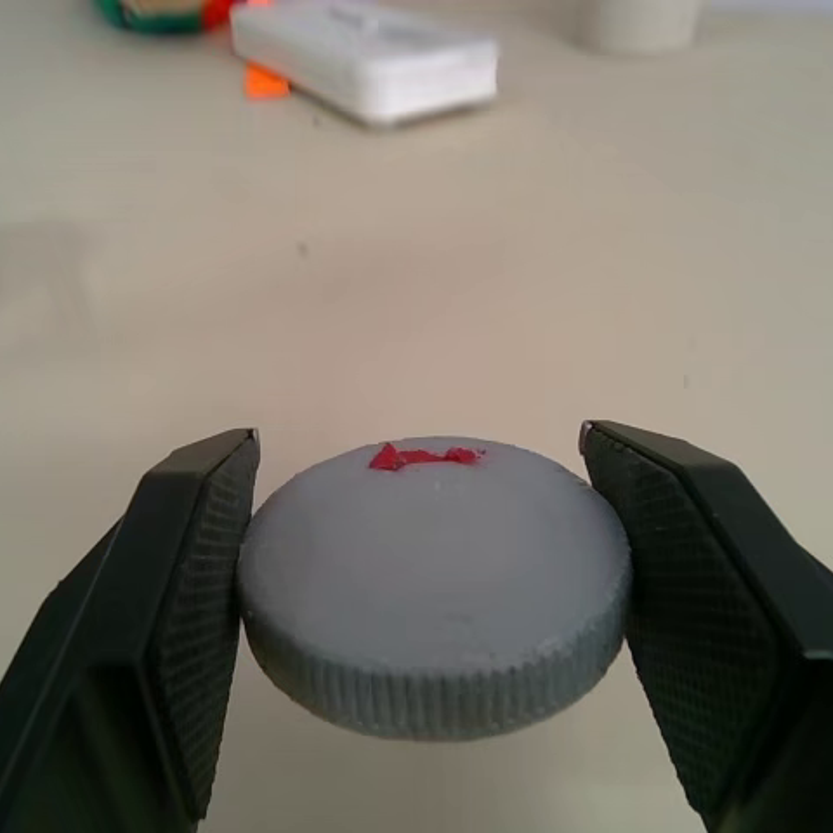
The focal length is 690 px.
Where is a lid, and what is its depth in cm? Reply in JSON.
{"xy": [434, 580], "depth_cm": 7.4}
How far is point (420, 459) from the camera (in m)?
0.095
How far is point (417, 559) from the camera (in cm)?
7.7
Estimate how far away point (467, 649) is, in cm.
6.6
